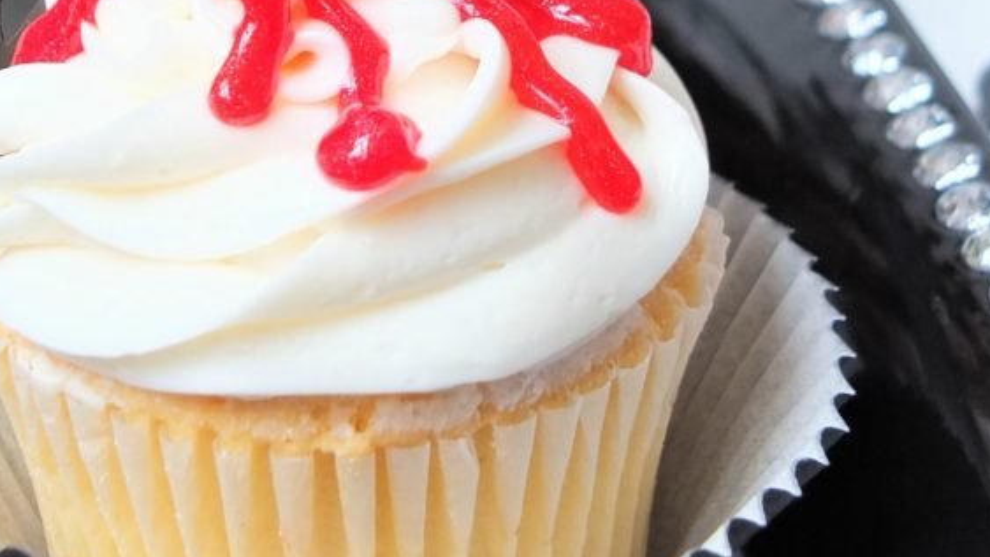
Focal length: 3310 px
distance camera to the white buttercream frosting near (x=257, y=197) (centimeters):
29.6
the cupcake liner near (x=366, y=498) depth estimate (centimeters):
29.9
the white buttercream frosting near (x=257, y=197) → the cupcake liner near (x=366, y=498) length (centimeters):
2.9
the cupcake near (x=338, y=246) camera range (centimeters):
29.2
